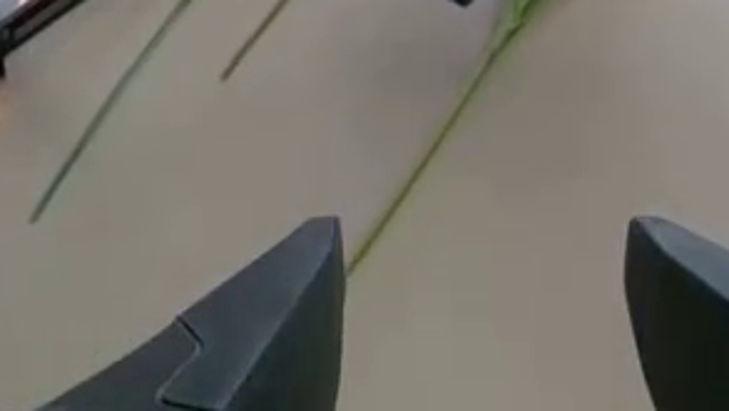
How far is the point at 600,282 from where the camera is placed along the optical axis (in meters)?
0.270

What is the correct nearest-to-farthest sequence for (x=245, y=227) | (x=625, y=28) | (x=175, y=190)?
(x=625, y=28) < (x=245, y=227) < (x=175, y=190)

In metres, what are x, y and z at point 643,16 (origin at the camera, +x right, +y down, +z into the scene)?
(0.119, -0.080, 0.331)

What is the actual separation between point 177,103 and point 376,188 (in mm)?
201

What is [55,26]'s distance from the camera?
71.9cm

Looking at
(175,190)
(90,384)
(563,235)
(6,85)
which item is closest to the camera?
(90,384)

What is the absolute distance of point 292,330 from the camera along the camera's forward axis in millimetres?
77

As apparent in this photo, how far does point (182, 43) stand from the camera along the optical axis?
562mm

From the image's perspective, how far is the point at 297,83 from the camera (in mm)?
451

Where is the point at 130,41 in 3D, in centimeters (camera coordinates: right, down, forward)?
(-17.5, -12.4, 61.3)

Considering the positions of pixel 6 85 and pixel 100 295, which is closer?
pixel 100 295

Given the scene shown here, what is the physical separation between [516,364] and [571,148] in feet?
0.295

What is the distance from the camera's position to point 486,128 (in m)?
0.344

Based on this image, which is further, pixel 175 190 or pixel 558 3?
pixel 175 190

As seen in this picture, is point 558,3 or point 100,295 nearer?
point 558,3

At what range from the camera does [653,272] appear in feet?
0.311

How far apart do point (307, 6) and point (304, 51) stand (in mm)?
46

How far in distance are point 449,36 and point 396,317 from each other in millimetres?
156

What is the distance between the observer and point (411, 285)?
317 mm

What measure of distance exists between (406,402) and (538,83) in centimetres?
14.5

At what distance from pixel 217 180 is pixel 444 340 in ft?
0.614

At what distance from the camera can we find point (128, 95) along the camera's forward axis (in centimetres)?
55.7

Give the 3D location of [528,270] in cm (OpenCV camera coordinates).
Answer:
(5.9, 2.3, 28.9)
